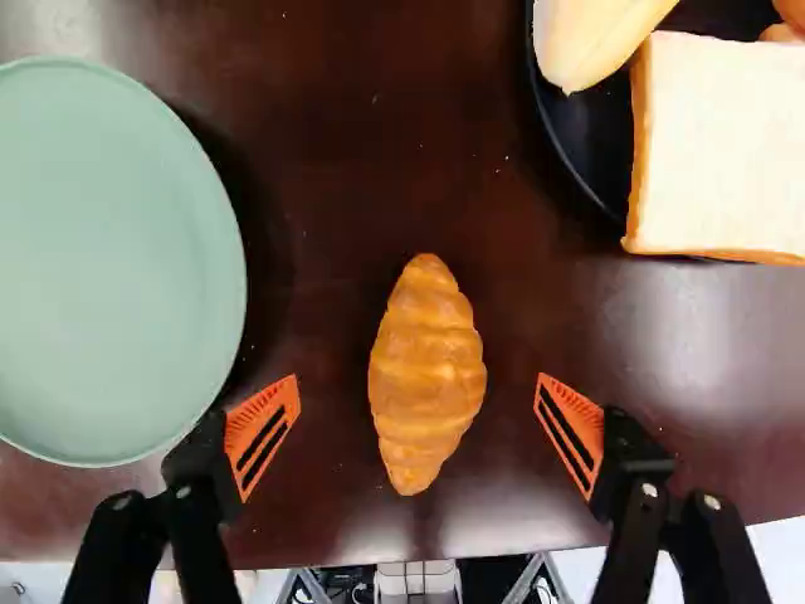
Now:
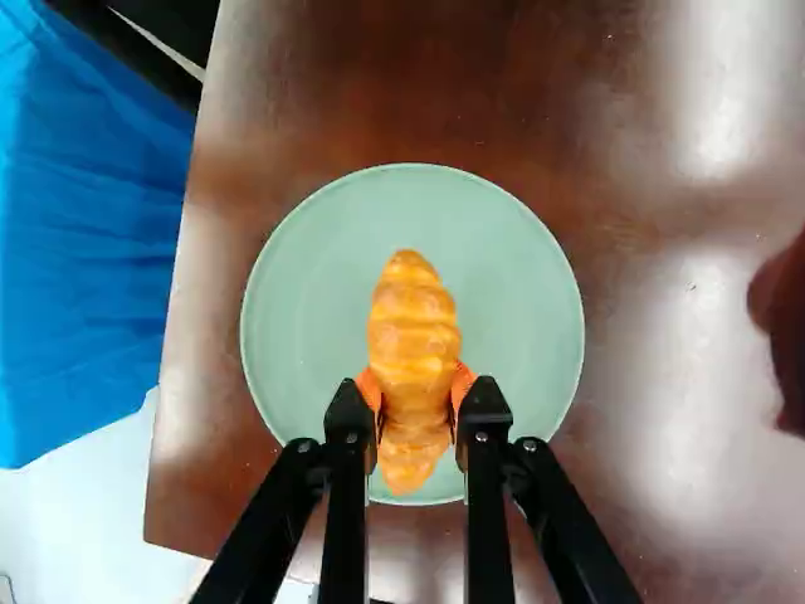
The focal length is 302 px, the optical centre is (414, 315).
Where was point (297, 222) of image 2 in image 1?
out of view
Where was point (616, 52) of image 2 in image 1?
out of view
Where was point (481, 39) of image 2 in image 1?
out of view
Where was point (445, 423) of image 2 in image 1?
moved
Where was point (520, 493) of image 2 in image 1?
on the gripper
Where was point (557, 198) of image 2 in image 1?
[168, 45]
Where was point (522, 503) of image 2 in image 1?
on the gripper
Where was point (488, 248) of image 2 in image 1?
[97, 135]
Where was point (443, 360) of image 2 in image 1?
moved
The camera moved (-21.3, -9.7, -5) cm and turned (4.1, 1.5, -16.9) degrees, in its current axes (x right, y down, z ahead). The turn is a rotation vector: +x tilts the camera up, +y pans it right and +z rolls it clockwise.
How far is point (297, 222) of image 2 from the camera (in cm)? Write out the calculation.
Same point in image 1: out of view, so can't triangulate
Estimated depth ≈ 22.4 cm
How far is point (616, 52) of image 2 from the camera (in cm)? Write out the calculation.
Same point in image 1: out of view, so can't triangulate
Estimated depth ≈ 22.3 cm
